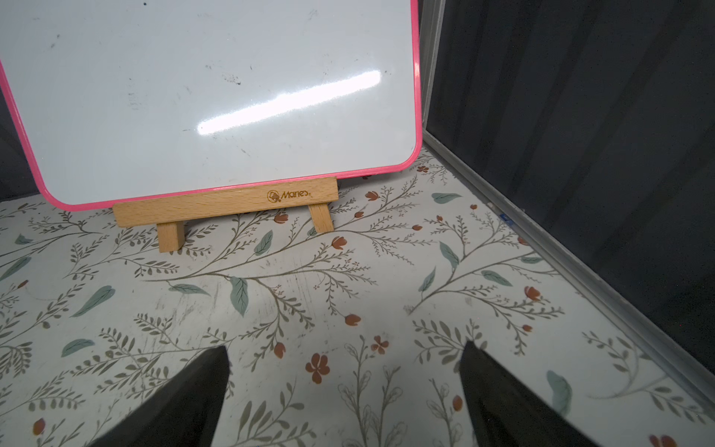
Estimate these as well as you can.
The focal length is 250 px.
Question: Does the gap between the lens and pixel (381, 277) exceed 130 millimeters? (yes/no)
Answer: Yes

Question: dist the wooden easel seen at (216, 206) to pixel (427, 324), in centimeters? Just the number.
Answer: 19.8

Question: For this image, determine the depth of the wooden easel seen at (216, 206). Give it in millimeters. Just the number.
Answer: 223

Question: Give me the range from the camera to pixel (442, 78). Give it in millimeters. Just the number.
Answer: 401

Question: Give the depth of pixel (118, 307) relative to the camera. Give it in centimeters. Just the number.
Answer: 20.7

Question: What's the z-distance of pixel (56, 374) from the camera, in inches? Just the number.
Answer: 6.9

